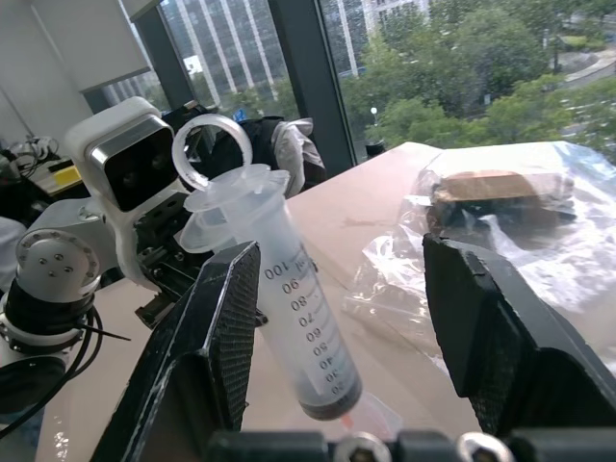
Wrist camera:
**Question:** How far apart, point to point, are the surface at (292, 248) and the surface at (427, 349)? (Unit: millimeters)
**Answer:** roughly 242mm

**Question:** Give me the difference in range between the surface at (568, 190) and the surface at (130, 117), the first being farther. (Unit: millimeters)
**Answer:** roughly 214mm

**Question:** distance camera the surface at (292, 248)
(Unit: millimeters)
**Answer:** roughly 177mm

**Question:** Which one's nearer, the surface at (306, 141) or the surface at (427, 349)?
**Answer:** the surface at (427, 349)

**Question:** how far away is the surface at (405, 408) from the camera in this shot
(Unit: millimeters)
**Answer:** roughly 321mm

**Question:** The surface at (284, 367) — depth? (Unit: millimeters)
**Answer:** roughly 203mm

